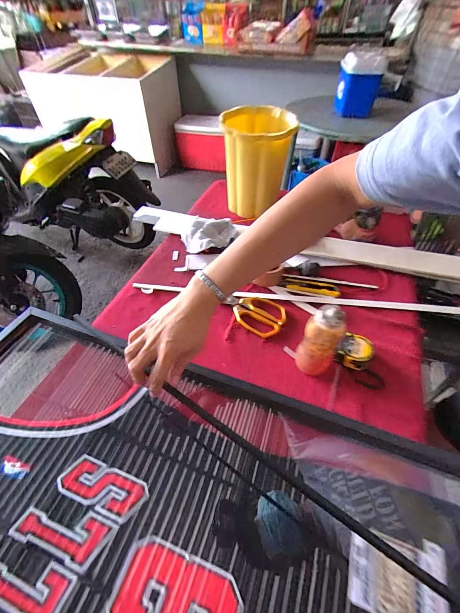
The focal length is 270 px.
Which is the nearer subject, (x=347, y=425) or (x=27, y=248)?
(x=347, y=425)

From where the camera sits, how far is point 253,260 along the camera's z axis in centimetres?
36.8

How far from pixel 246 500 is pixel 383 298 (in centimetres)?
52.9

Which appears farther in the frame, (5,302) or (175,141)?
(175,141)

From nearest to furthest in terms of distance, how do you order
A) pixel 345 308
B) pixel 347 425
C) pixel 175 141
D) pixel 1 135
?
pixel 347 425
pixel 345 308
pixel 1 135
pixel 175 141

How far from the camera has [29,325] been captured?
1.887 feet

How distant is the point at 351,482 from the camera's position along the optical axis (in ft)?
2.156

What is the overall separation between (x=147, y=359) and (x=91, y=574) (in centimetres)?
28.3

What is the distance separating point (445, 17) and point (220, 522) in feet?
9.116

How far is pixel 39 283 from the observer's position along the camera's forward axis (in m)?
1.304

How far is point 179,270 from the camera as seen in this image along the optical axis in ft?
2.370

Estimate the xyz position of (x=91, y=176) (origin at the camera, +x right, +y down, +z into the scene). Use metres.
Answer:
(-0.759, -0.712, 1.475)

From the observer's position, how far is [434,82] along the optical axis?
66.42 inches

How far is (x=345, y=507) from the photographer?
631mm

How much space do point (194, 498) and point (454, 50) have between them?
2.610 meters

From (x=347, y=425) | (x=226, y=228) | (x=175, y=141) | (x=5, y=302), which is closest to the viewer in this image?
(x=347, y=425)

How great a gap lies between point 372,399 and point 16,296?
4.799ft

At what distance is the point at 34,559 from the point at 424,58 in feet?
10.195

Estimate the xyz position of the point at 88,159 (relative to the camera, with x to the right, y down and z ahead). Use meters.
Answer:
(-0.720, -0.747, 1.374)

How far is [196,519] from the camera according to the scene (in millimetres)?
440

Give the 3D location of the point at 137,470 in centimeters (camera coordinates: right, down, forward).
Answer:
(-16.5, 29.4, 48.1)

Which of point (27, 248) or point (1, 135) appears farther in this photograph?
point (1, 135)

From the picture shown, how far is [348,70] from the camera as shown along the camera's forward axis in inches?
61.53
